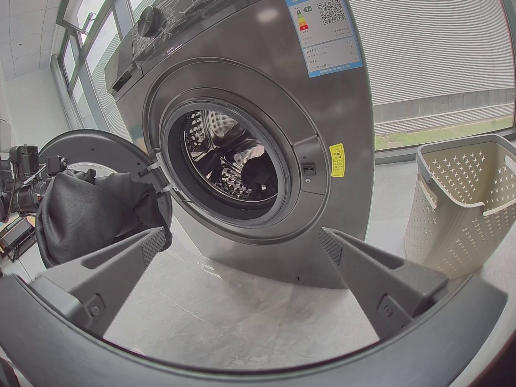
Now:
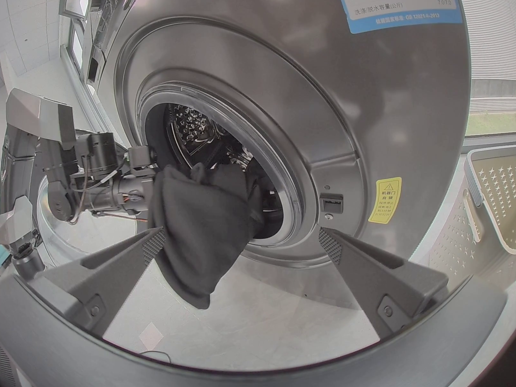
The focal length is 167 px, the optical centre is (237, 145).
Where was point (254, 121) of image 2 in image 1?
[261, 121]
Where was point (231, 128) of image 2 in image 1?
[245, 122]
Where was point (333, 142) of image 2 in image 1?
[304, 129]
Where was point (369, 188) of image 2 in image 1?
[328, 155]
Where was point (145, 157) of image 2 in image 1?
moved
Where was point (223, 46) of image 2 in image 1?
[248, 79]
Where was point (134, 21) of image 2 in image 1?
[183, 53]
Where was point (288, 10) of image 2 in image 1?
[283, 66]
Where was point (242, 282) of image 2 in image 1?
[238, 279]
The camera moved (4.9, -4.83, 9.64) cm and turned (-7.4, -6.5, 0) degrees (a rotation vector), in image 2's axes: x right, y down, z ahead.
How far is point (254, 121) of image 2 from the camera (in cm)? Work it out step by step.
Same point in image 1: (261, 121)
Lens distortion: small
Without the rotation = (261, 121) rotated by (7.4, 6.5, 0) degrees = (282, 98)
Parallax in x = 282 - 254 = 28 px
Pixels from centre = 282 - 237 = 45 px
Depth = (focal length * move right - pixels from centre * move ahead) / parallax = (167 * 4.9 - 45 * 9.64) / 28 = (818.3 - 433.8) / 28 = 384.5 / 28 = 13.7 cm
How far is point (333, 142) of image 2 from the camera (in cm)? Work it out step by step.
Same point in image 1: (304, 129)
Lens distortion: too large to triangulate
Estimated depth: about 10.7 cm
